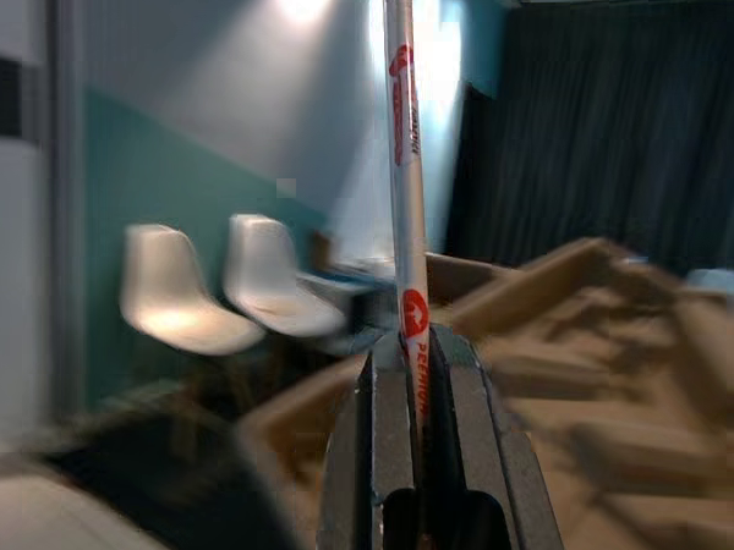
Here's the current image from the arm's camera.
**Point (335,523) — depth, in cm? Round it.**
7

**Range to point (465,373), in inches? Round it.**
3

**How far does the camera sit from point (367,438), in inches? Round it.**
3

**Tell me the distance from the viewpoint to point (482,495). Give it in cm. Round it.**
7

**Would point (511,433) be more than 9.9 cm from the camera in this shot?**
no

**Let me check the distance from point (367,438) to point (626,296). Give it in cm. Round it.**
29

